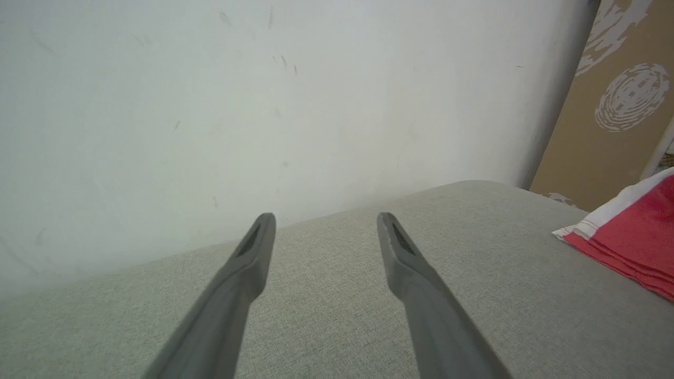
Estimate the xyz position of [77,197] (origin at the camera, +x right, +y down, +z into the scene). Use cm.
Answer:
(-35.1, -0.6, 33.9)

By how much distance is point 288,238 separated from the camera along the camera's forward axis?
312 mm

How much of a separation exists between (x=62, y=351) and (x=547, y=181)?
1.087 m

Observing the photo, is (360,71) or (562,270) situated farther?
(360,71)

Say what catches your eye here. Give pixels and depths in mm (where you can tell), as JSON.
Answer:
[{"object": "white wall", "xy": [210, 79], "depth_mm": 354}, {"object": "garment", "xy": [632, 237]}]

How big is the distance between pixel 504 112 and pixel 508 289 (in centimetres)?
64.2

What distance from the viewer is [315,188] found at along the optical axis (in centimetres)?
51.5

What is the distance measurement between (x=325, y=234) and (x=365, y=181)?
0.275 meters

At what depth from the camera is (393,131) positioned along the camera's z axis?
1.784 ft

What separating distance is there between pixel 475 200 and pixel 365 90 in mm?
273

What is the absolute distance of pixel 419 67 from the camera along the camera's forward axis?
508 millimetres

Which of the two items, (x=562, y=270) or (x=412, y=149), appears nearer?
(x=562, y=270)

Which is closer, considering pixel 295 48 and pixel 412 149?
pixel 295 48

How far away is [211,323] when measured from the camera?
0.062 m

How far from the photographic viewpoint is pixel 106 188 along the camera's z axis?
35.2 cm

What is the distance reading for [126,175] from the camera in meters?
0.356

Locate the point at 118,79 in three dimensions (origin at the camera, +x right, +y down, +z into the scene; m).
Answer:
(-0.266, -0.152, 0.307)

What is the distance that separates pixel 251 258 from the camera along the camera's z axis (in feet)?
0.261
